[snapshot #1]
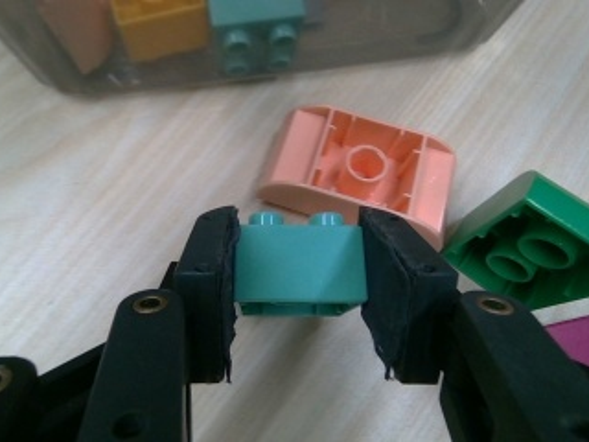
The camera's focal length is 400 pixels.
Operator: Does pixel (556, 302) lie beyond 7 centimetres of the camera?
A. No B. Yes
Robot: B
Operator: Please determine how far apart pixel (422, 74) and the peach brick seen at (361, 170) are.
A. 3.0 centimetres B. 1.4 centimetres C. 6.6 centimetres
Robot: C
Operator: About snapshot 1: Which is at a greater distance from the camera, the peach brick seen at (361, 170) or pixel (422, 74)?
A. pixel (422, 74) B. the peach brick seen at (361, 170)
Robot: A
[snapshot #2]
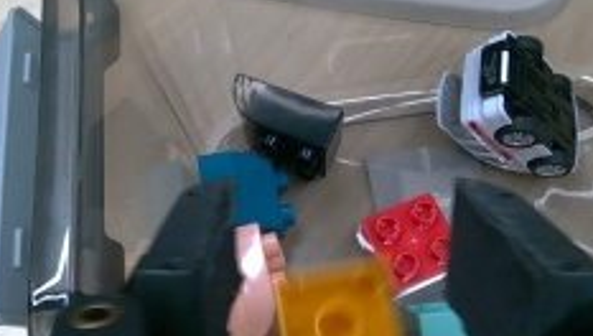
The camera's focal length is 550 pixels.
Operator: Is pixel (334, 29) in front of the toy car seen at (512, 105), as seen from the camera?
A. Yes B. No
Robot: B
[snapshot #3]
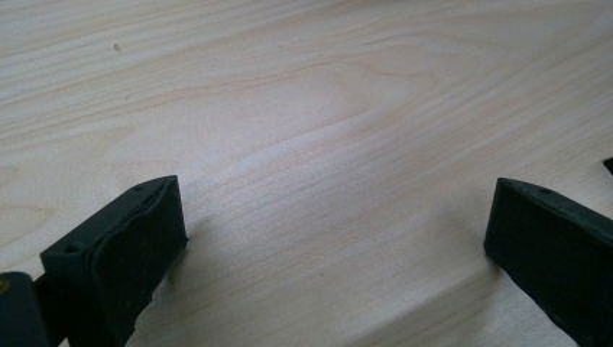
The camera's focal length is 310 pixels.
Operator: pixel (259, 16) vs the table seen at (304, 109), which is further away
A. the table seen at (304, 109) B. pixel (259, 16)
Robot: B
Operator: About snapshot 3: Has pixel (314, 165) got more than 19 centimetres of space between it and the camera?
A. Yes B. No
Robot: B
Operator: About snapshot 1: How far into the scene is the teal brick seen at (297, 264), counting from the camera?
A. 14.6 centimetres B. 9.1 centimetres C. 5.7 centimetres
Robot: B
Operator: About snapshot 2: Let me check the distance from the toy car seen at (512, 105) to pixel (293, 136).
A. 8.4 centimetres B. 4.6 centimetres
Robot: A
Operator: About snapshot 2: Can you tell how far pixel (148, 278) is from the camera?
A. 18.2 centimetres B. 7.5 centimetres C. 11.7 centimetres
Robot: B
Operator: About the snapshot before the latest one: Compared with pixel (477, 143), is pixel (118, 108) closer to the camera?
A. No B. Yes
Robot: B
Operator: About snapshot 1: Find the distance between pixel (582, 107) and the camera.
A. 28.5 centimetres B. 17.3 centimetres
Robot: B
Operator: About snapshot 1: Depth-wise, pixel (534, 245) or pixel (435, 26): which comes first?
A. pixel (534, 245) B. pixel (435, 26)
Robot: A
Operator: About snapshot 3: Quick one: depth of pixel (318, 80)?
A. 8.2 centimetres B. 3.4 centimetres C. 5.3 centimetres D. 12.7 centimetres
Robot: D
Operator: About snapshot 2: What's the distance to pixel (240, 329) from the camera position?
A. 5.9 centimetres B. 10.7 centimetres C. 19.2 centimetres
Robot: C
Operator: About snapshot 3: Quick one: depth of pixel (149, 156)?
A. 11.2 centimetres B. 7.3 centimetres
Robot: A
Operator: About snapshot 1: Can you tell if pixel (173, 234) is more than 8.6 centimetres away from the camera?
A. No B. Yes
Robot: B
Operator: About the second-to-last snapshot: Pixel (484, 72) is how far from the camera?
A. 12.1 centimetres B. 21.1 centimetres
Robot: B
